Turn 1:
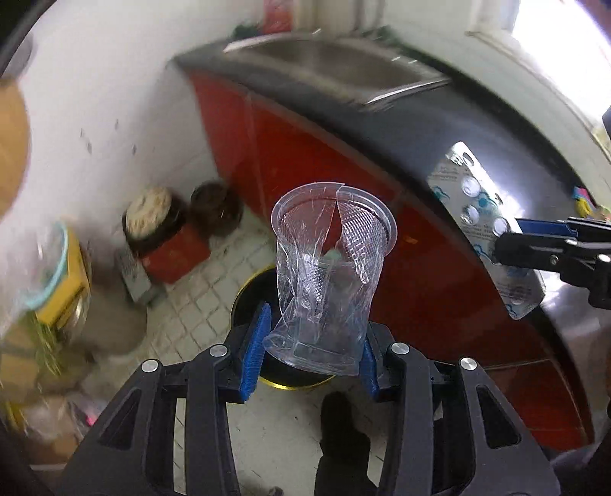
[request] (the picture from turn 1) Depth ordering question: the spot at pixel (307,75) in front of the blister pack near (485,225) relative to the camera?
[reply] no
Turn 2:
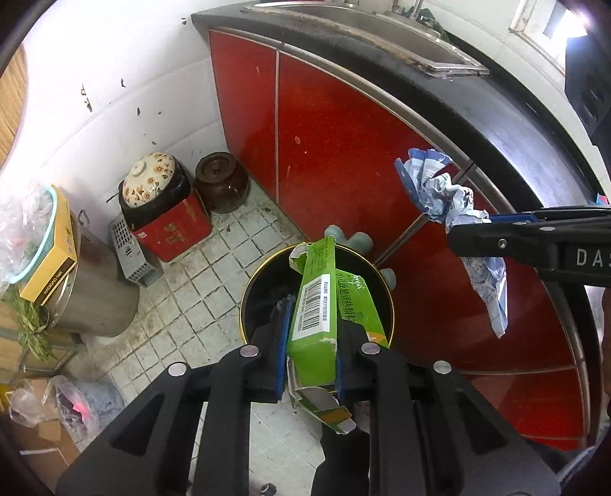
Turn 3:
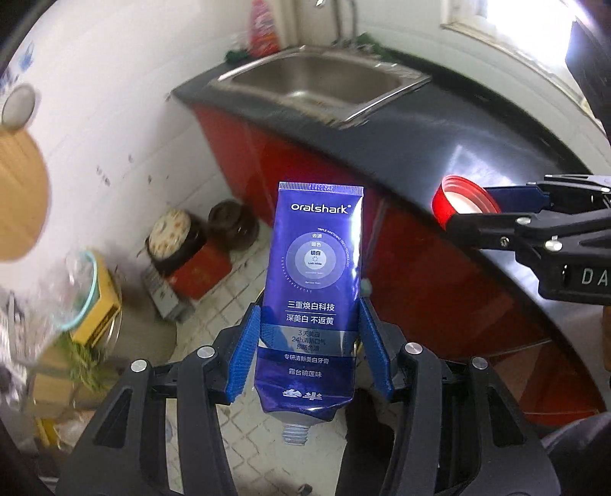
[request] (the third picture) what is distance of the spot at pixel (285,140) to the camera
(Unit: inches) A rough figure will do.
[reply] 14 inches
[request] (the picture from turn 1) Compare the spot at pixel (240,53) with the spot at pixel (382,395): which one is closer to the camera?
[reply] the spot at pixel (382,395)
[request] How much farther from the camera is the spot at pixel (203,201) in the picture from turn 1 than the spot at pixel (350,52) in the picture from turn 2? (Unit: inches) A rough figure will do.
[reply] 27 inches
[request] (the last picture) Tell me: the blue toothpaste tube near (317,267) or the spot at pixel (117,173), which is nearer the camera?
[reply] the blue toothpaste tube near (317,267)
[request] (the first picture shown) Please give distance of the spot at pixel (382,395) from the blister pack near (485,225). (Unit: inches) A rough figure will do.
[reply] 4 inches
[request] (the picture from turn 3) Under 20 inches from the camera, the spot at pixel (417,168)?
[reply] yes
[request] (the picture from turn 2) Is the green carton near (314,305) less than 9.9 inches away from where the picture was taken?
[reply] yes
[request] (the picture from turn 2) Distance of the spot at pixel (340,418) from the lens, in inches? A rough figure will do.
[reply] 4 inches
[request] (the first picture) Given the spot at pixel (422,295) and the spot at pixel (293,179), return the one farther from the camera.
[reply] the spot at pixel (293,179)
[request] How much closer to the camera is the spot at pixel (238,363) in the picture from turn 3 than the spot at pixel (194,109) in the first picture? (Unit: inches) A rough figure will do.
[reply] 24 inches
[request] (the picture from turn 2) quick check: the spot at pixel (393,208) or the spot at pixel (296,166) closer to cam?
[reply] the spot at pixel (393,208)
